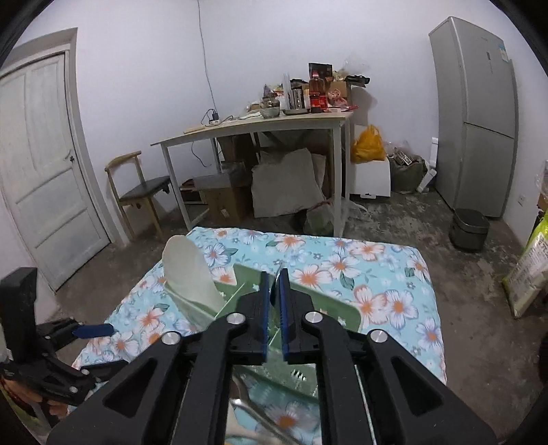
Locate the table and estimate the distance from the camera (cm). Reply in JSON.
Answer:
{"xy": [393, 259], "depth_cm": 33.8}

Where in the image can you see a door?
(45,170)

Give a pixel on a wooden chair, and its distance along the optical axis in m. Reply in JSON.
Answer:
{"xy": [140, 188], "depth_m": 1.415}

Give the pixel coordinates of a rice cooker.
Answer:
[469, 229]

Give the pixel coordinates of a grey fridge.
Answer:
(480, 113)

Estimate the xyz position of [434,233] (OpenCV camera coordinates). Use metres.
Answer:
(1.098, 0.044, 1.115)

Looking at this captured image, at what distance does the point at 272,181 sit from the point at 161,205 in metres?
1.182

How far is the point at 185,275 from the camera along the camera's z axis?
0.204 meters

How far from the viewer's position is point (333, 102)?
1389 millimetres

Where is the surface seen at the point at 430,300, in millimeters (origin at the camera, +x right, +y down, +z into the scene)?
(260, 120, 257)

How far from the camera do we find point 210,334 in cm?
6.8

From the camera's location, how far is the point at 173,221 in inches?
68.96

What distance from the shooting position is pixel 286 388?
0.190 metres

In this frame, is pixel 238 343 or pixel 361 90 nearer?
pixel 238 343

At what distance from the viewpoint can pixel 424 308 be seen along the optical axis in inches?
9.64

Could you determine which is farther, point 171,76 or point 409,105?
point 171,76

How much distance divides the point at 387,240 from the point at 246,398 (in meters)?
1.225

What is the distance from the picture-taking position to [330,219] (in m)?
1.186

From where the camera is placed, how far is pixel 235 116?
155.9 centimetres

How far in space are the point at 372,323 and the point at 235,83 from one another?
2.542 m

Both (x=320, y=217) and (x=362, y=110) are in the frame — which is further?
(x=362, y=110)

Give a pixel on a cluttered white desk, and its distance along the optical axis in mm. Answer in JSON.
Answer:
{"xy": [260, 126], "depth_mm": 886}

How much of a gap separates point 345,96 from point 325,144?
46.3 centimetres
